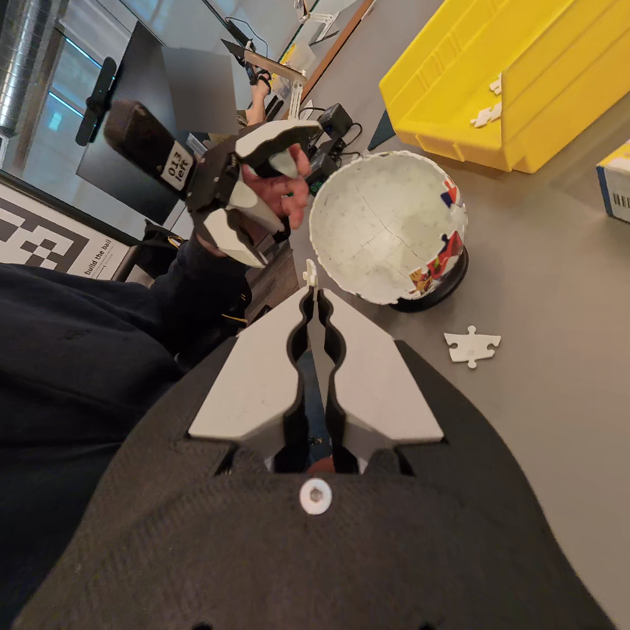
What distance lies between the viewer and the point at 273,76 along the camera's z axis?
1.600m

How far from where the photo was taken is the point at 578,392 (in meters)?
0.153

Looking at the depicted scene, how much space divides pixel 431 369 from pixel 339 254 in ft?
0.600

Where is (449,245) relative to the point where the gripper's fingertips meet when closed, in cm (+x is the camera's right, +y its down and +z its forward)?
(9.5, -3.5, 3.6)

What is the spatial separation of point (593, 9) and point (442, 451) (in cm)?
28.2

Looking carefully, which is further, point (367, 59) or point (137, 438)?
point (367, 59)

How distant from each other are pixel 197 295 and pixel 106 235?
34.3cm

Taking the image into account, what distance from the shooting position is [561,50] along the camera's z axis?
0.174 m

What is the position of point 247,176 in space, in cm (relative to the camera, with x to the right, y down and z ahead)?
(-7.4, -15.2, 29.0)

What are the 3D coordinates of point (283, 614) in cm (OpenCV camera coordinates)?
(-0.4, 4.2, 3.7)

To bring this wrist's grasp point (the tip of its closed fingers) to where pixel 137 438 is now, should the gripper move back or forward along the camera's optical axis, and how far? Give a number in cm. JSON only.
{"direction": "back", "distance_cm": 9.0}

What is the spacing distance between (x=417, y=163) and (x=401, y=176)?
0.015 metres

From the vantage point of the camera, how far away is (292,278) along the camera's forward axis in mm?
2145

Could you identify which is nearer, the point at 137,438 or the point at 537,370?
the point at 137,438

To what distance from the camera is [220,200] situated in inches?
10.70

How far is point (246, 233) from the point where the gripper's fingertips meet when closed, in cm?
17.1

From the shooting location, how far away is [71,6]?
3055 mm

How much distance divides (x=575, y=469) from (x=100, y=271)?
2.495ft

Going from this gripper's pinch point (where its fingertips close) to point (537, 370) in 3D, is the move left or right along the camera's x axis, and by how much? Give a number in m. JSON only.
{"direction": "right", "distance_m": 0.144}

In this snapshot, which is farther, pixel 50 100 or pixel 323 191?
pixel 50 100

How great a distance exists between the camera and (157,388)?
28.2cm

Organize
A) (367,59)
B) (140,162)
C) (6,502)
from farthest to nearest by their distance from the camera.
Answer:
(367,59) → (140,162) → (6,502)

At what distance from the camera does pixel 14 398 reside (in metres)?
0.198

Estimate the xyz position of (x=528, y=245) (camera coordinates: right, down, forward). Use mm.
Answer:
(171, -56, 212)

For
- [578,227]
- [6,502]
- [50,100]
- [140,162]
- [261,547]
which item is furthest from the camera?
[50,100]

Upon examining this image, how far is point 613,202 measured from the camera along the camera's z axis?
0.168 m

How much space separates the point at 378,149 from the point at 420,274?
1.397ft
